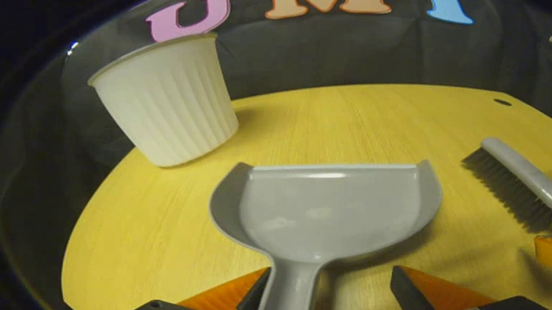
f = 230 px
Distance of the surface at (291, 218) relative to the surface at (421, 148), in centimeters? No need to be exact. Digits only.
19
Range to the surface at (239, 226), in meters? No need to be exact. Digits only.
0.18
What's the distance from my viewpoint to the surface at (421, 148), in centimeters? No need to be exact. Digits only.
24
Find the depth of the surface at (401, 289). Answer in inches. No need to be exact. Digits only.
3
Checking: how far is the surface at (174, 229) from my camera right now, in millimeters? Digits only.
213
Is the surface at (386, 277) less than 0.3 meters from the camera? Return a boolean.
True
